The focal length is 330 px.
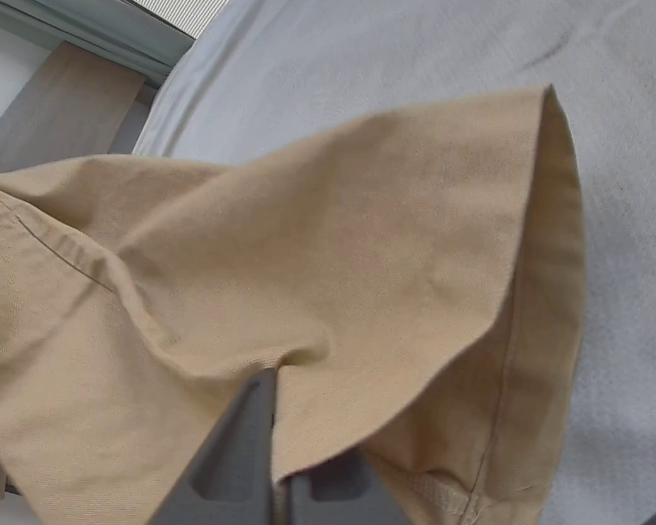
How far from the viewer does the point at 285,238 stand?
0.113 metres

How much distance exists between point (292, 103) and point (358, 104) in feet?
0.267

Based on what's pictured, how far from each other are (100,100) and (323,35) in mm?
1152

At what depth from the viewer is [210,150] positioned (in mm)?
341

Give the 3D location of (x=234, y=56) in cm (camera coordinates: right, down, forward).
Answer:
(-13.2, -30.0, 40.5)

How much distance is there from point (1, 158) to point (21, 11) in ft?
2.075

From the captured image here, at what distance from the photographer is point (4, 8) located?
1.985ft

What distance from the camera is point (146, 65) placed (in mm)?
999

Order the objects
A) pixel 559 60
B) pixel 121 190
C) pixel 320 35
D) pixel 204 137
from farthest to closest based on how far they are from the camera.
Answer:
pixel 204 137, pixel 320 35, pixel 121 190, pixel 559 60

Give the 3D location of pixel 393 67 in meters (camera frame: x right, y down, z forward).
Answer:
(0.039, -0.103, 0.158)

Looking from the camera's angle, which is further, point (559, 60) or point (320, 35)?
point (320, 35)

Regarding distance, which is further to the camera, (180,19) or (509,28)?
(180,19)

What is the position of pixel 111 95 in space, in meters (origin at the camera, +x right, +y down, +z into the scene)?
(-0.810, -0.609, 0.951)

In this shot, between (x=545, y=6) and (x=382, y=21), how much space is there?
0.110 meters

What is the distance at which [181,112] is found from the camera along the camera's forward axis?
557 millimetres

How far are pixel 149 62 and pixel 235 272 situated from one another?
1332 mm

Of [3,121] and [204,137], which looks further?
[3,121]

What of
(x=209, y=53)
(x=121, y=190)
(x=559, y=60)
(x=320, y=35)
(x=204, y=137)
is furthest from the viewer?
(x=209, y=53)

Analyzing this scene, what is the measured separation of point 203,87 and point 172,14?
33.68 inches

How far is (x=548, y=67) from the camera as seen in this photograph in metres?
0.096

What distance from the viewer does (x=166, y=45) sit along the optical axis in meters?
0.949

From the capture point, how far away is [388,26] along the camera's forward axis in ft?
0.555

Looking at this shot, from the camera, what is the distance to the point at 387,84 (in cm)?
15.9
